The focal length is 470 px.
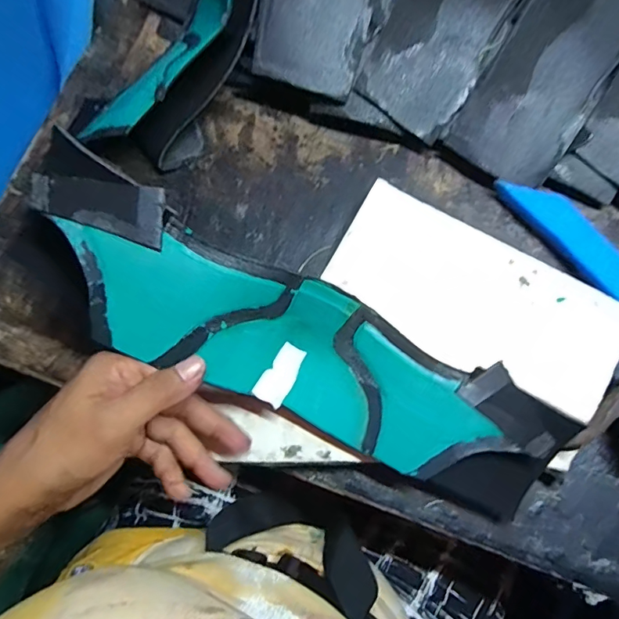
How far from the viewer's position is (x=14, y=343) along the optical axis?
385mm

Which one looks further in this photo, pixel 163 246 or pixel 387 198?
pixel 387 198

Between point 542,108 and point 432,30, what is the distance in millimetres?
105

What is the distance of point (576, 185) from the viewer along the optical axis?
36.7 cm

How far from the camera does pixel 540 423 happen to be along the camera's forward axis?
292 millimetres

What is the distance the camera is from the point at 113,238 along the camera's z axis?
0.872 ft

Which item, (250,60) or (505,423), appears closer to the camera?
(505,423)

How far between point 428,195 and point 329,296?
0.477 ft

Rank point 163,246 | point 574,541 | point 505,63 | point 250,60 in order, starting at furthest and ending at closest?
point 250,60, point 505,63, point 574,541, point 163,246

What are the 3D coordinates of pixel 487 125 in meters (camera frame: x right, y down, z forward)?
(0.139, -0.142, 0.367)

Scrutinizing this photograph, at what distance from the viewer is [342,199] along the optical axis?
399 mm

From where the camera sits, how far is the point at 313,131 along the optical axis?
1.367ft

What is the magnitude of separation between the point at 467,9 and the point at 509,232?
171mm

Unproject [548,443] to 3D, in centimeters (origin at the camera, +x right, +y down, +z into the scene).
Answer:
(15.4, 8.7, 29.0)

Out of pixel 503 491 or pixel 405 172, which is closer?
pixel 503 491

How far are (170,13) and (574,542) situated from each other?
0.546m

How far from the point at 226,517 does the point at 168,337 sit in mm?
159

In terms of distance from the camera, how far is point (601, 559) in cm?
31.2

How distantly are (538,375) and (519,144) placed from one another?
17.9 centimetres

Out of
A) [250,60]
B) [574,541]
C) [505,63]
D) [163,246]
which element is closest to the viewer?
[163,246]

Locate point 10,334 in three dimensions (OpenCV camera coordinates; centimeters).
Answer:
(-22.9, 2.1, 38.7)

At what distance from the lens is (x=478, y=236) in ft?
1.175

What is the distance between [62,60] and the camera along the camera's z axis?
47.3cm
